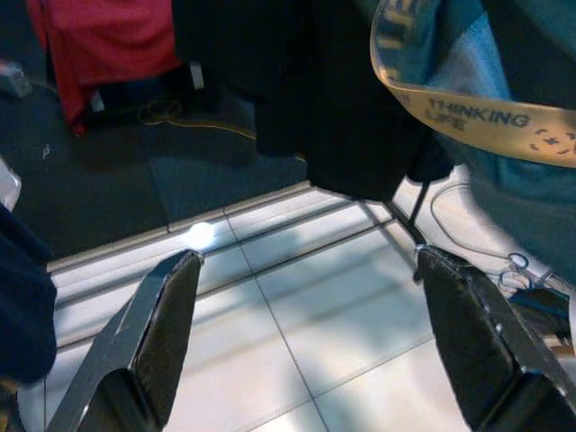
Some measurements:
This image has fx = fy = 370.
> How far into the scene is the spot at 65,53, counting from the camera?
Estimated at 1201mm.
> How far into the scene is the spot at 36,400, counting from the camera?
Estimated at 795mm.
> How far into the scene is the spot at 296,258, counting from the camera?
Estimated at 1033mm.
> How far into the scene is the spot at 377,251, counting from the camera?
Estimated at 1048mm.
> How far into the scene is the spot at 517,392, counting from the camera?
Estimated at 68mm.
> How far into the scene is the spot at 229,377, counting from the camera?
Estimated at 843mm.
